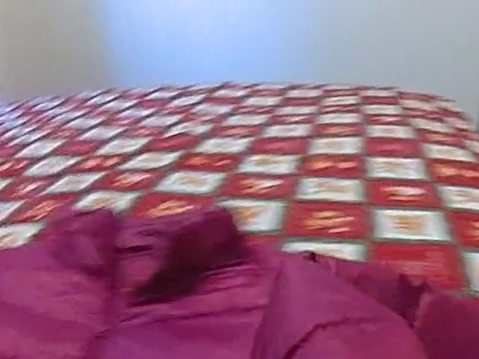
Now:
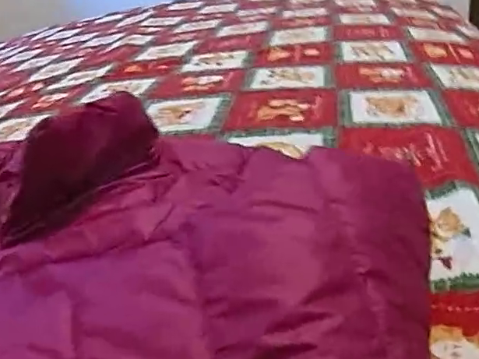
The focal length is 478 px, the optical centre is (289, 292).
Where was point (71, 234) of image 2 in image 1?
[191, 301]
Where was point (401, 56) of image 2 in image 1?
[419, 174]
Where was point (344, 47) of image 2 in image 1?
[374, 161]
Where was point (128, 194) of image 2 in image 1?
[229, 279]
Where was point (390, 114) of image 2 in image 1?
[408, 230]
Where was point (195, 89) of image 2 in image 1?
[255, 191]
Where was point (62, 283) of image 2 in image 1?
[198, 337]
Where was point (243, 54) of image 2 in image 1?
[291, 160]
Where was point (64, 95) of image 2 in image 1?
[142, 177]
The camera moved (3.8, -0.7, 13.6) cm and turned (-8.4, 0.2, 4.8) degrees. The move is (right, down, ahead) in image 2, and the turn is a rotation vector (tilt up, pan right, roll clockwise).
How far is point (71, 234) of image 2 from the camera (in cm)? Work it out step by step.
In image 1: (191, 301)
Lens distortion: too large to triangulate
Estimated depth: about 24.1 cm
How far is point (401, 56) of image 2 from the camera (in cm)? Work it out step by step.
In image 1: (419, 174)
Lens distortion: too large to triangulate
Estimated depth: about 51.0 cm
